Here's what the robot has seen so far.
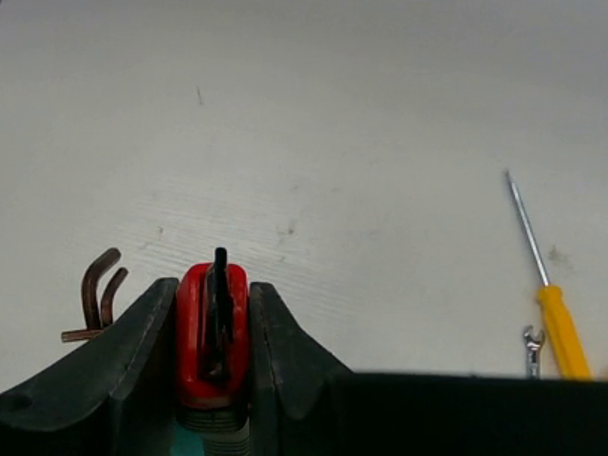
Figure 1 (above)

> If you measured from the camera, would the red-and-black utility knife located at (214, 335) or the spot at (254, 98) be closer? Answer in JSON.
{"value": "red-and-black utility knife located at (214, 335)"}
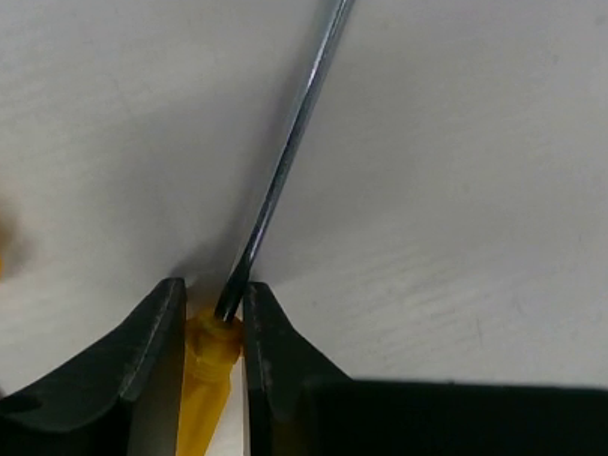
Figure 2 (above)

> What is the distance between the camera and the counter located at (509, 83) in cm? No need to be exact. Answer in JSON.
{"value_cm": 14}
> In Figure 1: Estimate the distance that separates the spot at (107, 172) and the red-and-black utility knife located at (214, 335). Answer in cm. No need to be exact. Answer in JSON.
{"value_cm": 35}
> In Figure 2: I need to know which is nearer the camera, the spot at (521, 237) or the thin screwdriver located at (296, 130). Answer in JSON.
{"value": "thin screwdriver located at (296, 130)"}
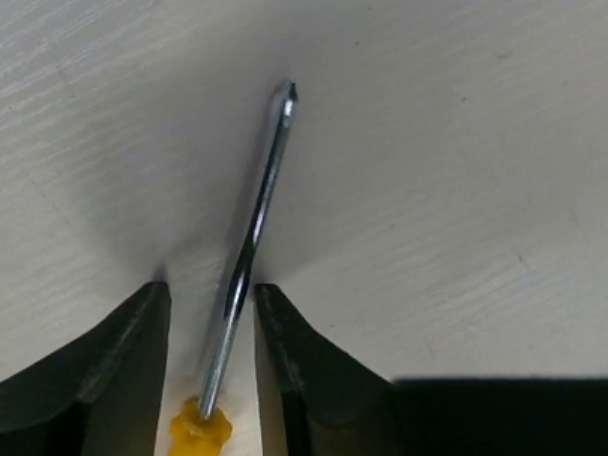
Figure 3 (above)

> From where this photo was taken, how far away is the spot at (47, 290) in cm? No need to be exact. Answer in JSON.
{"value_cm": 14}
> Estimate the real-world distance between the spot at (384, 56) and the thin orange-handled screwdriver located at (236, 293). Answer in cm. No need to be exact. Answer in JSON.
{"value_cm": 7}
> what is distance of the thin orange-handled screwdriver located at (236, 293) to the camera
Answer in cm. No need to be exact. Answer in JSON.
{"value_cm": 15}
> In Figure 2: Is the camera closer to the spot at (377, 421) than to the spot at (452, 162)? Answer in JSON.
{"value": true}
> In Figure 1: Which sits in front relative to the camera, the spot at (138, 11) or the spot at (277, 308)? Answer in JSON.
{"value": "spot at (277, 308)"}
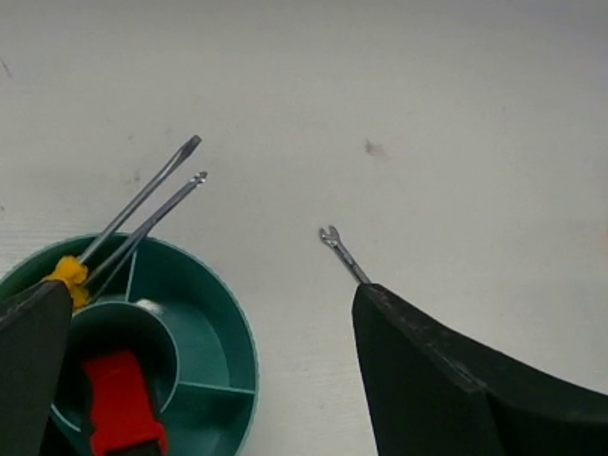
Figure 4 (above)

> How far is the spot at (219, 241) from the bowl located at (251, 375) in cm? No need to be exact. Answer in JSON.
{"value_cm": 13}
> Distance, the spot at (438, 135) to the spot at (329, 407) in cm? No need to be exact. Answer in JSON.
{"value_cm": 25}
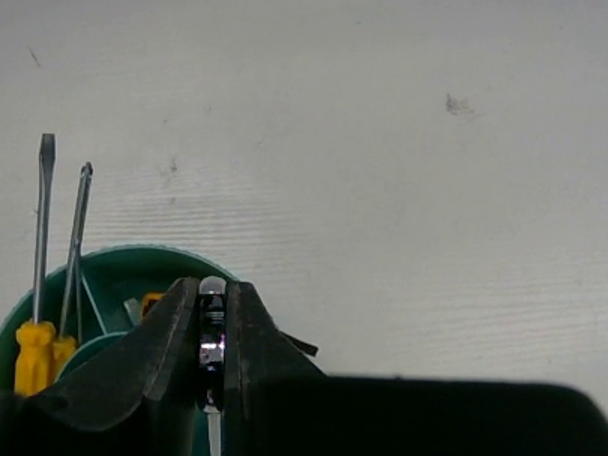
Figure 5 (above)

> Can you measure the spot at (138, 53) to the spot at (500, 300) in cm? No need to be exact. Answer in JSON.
{"value_cm": 29}
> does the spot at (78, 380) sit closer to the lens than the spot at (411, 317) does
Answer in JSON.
{"value": true}
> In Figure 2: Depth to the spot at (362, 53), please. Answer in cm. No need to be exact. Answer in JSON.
{"value_cm": 13}
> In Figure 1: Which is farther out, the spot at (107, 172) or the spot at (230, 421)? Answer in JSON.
{"value": "spot at (107, 172)"}
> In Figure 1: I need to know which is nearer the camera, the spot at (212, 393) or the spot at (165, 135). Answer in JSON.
{"value": "spot at (212, 393)"}
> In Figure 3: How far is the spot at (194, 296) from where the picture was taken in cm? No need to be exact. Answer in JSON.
{"value_cm": 15}
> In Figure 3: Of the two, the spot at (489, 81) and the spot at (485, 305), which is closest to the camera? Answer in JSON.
{"value": "spot at (489, 81)"}
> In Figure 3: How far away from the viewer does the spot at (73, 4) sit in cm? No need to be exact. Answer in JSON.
{"value_cm": 10}
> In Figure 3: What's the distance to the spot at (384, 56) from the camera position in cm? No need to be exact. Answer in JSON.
{"value_cm": 12}
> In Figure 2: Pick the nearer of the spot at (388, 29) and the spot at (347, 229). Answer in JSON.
{"value": "spot at (388, 29)"}
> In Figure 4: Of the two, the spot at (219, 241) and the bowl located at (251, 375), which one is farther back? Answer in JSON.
{"value": "spot at (219, 241)"}
